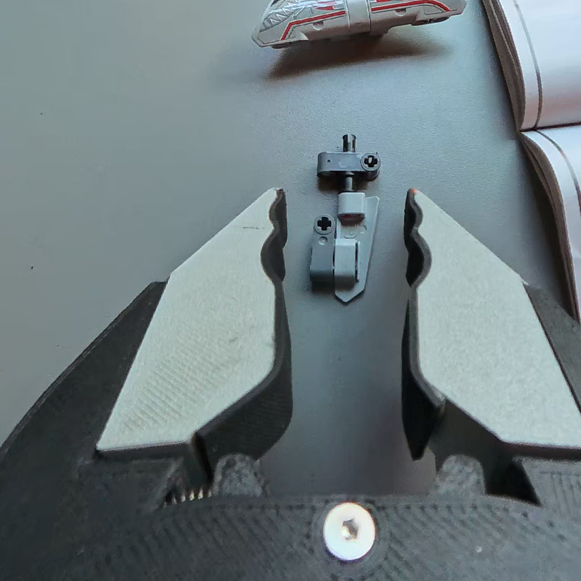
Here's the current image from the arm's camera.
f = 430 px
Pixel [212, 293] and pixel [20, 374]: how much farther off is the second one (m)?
Approx. 0.072 metres.

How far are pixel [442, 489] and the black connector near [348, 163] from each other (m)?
Approx. 0.117 metres.

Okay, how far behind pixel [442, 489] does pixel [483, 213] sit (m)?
Approx. 0.088 metres.

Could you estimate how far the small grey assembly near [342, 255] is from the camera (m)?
Approx. 0.148 metres.

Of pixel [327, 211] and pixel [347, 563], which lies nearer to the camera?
Pixel [347, 563].

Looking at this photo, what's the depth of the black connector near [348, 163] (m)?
Approx. 0.151 metres.

